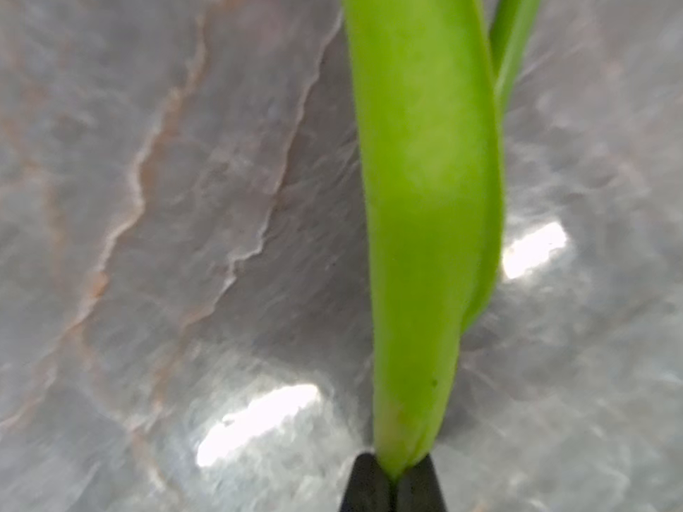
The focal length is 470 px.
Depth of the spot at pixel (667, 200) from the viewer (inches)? 3.2 inches
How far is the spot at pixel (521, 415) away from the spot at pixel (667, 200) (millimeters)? 50 millimeters
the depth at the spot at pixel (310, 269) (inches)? 3.6 inches
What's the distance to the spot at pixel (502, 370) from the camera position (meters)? 0.098 meters
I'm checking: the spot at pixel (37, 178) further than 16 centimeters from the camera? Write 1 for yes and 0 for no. 0
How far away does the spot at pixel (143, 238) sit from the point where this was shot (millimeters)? 92 millimeters
